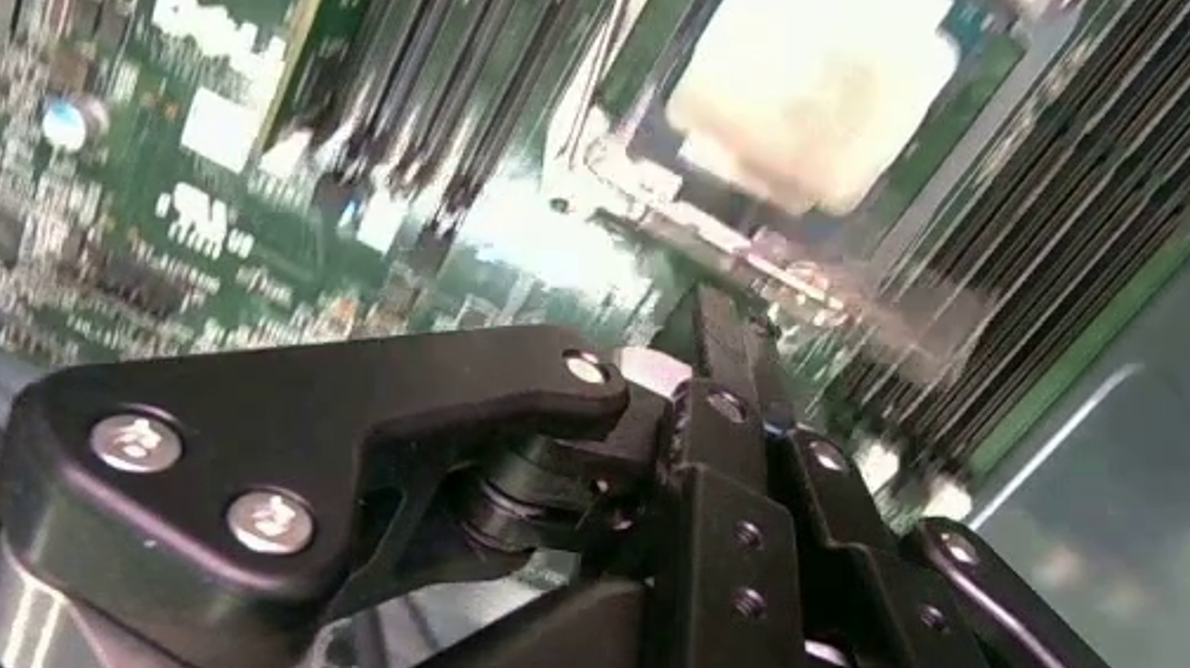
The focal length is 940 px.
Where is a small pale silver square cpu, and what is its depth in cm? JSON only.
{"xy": [818, 67], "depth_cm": 17.3}
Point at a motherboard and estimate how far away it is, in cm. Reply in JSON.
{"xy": [208, 71], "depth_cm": 18.4}
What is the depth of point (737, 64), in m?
0.173
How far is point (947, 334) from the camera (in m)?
0.207
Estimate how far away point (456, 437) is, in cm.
9.8
